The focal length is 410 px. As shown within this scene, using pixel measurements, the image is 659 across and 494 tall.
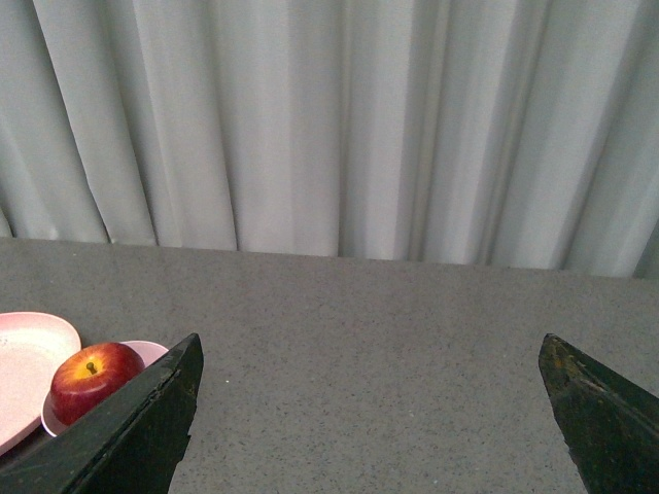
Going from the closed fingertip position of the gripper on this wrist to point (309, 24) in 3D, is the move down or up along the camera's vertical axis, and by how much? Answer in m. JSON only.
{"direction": "up", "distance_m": 0.309}

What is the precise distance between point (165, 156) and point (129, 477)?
0.604 metres

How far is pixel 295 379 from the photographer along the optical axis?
0.463 metres

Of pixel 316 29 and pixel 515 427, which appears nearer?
pixel 515 427

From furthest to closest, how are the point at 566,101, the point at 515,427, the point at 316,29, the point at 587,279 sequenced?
1. the point at 587,279
2. the point at 566,101
3. the point at 316,29
4. the point at 515,427

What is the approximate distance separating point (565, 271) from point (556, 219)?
0.087 m

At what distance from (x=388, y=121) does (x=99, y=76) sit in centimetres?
40.5

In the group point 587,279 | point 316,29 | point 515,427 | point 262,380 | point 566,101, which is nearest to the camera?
point 515,427

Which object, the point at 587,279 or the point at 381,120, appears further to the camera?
the point at 587,279

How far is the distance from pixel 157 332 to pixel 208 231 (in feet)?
0.707

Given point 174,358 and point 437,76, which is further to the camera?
point 437,76

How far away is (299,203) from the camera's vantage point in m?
0.650

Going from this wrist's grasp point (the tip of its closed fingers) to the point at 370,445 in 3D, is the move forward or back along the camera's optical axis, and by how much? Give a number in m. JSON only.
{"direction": "forward", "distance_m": 0.293}

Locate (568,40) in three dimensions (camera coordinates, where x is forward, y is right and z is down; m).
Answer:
(0.536, 0.315, -0.279)

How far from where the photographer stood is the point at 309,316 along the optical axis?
0.557 m

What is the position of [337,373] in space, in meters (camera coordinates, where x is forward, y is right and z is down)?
(0.471, 0.008, 0.139)

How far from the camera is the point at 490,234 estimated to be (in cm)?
70.5

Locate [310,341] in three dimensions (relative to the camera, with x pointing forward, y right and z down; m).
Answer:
(0.516, -0.025, 0.112)

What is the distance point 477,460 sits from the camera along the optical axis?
1.245 ft

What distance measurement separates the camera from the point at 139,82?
0.579 metres

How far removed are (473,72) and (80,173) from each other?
0.613 m

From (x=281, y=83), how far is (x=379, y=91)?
0.134 m

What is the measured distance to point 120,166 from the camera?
629mm

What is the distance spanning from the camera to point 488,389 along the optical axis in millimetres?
451

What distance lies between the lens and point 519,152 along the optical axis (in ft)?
2.106

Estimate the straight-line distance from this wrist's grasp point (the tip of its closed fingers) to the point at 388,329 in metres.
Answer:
0.447

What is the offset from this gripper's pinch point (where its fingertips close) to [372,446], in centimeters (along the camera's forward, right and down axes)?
(29.2, 3.3, 16.4)
